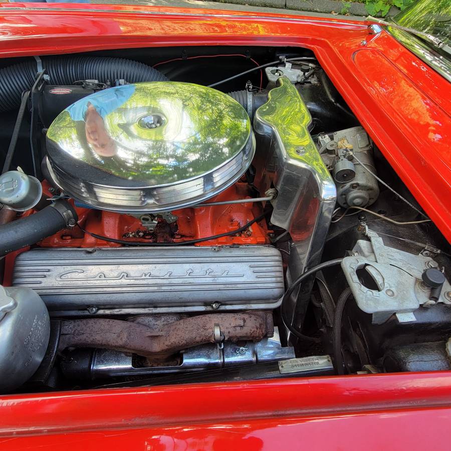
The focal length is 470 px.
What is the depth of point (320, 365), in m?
0.781
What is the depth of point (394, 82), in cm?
97.8
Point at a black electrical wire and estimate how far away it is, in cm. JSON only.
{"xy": [174, 244], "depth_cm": 90.8}
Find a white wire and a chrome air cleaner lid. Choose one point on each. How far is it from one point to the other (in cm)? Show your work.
White wire: pixel (380, 216), depth ~ 86.6 cm
Chrome air cleaner lid: pixel (150, 146), depth ~ 80.8 cm
Difference in the image plane ~ 43.5 cm
Depth difference = 86.6 - 80.8 = 5.8 cm
Straight-line distance = sqrt(difference in the image plane**2 + depth difference**2) = sqrt(43.5**2 + 5.8**2) = 43.9 cm
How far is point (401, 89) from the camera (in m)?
0.955
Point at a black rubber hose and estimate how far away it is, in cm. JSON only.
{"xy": [338, 330], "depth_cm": 77.9}
